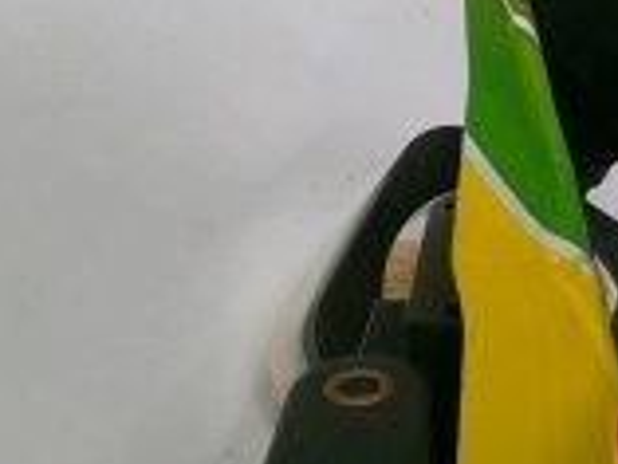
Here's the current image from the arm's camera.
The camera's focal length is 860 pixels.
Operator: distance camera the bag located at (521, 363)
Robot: Roughly 8.1 cm
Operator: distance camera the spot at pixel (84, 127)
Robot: Roughly 27.5 cm
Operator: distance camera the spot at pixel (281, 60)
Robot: Roughly 29.5 cm
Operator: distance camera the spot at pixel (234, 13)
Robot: Roughly 29.7 cm
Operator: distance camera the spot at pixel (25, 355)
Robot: Roughly 25.3 cm
